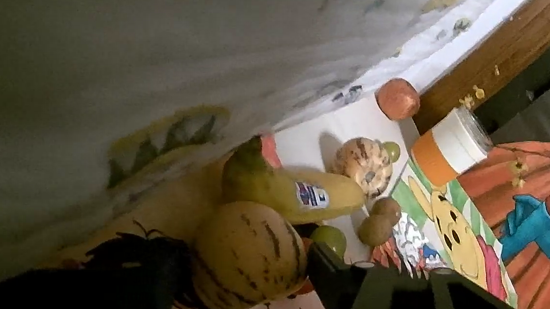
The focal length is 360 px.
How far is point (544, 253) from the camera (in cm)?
64.6
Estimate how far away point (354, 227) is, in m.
0.287
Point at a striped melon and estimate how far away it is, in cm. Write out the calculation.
Position in the image: (247, 252)
Endpoints: (192, 272), (298, 236)
Size in the image = √((298 − 192)² + (272 − 236)²) = 112 px
Real size ≈ 4.6 cm
Distance = focal length × real size / size in the image = 360 × 4.6 / 112 = 14.8 cm
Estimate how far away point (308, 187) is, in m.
0.214
